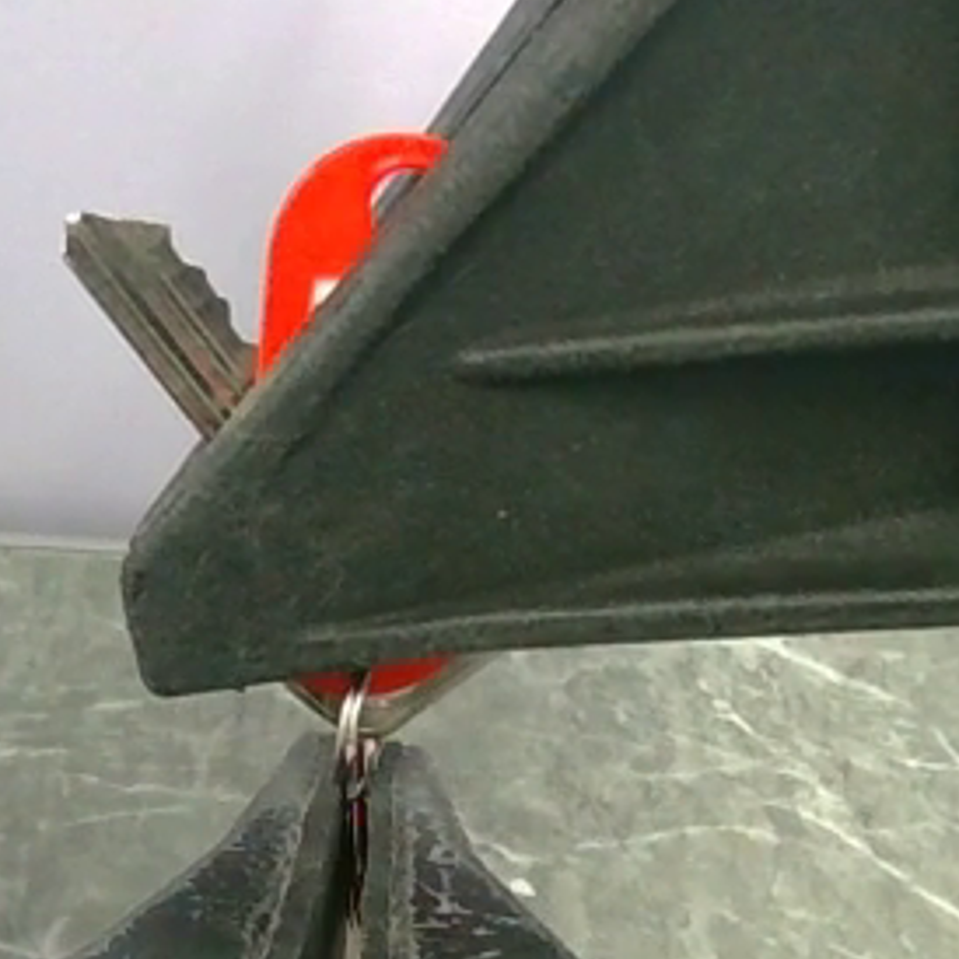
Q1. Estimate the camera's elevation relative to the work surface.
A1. 18.1 inches

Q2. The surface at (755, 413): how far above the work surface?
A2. 15.7 inches

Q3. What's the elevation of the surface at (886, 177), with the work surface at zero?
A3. 16.4 inches

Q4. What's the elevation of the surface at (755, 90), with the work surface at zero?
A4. 16.6 inches

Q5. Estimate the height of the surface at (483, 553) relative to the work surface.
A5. 15.4 inches

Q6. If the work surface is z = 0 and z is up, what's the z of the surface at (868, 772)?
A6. 0.0 inches

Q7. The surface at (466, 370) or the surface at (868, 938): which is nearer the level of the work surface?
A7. The surface at (868, 938)

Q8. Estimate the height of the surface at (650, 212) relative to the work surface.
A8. 16.3 inches

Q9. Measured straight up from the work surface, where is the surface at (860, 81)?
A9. 16.6 inches

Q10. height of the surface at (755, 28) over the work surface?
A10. 16.8 inches

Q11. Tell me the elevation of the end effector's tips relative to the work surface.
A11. 13.8 inches

